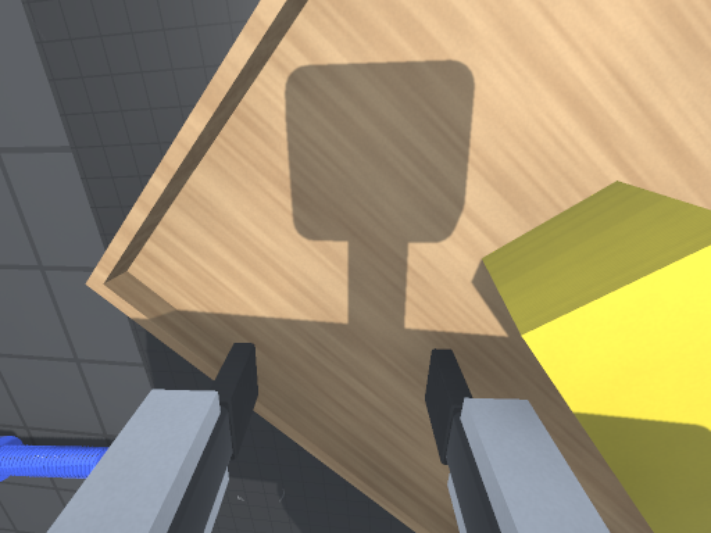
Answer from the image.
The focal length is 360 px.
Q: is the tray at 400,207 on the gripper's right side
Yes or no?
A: Yes
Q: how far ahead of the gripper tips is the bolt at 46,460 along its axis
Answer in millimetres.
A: Roughly 19 mm
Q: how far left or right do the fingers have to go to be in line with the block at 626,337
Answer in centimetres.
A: Right by 5.0 cm
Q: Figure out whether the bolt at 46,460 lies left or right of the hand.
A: Left
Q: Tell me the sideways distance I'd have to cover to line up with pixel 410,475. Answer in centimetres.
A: Right by 2.4 cm
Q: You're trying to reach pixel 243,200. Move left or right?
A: Left
